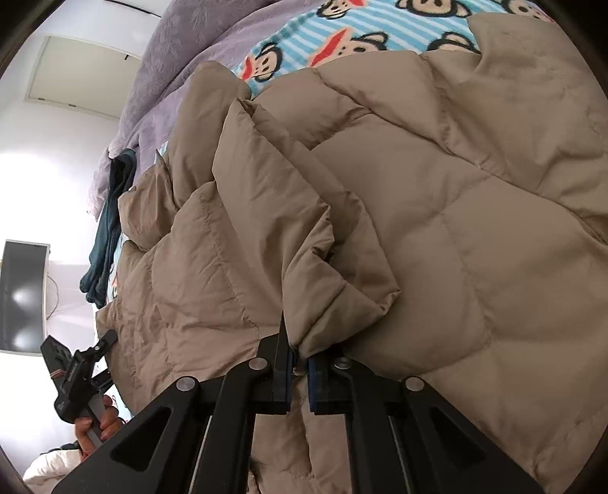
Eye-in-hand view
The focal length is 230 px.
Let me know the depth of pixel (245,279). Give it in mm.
122 millimeters.

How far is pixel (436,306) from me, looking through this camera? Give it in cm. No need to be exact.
7 centimeters.

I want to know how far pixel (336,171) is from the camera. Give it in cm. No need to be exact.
10 centimeters.

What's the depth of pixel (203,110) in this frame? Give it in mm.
133 millimeters.

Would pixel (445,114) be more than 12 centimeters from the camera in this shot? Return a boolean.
False

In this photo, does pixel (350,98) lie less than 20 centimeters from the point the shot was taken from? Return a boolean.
True

